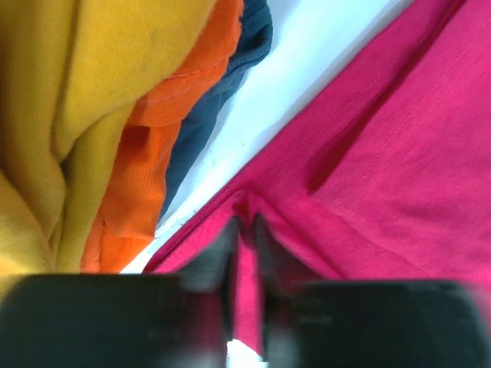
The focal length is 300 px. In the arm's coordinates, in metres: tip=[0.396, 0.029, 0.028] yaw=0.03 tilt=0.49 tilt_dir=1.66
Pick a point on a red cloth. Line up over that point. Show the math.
Red cloth: at (370, 185)
Spot straight below the gripper: (247, 210)
Error right in the image ≈ 0.064 m
Error up in the image ≈ 0.014 m
Image right, in the arm's axes = (cos(yaw), sin(yaw)) = (cos(0.03), sin(0.03)) = (1.000, 0.030)
Image up, in the arm's axes = (-sin(yaw), cos(yaw)) = (-0.030, 1.000)
Move = error right × image right + error up × image up = 0.064 × (1.000, 0.030) + 0.014 × (-0.030, 1.000) = (0.064, 0.016) m
Goal = tip + move = (0.396, 0.029) + (0.064, 0.016) = (0.460, 0.045) m
Length of the move = √(0.064² + 0.016²) = 0.066 m
Lined up to begin with (within 0.02 m)? 0.066 ≥ 0.02, so no
